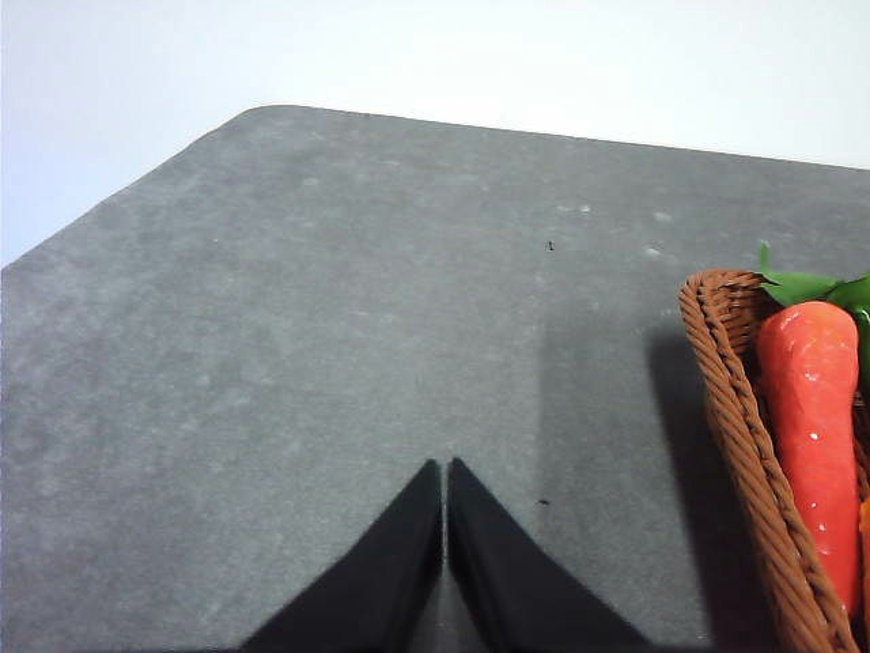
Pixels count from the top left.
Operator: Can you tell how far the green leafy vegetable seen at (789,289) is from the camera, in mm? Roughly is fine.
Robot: About 304 millimetres
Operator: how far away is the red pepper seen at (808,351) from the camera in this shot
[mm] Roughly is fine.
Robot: About 270 millimetres
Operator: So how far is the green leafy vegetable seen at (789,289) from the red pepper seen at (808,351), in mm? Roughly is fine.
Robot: About 46 millimetres
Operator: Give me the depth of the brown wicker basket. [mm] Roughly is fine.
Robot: About 314 millimetres
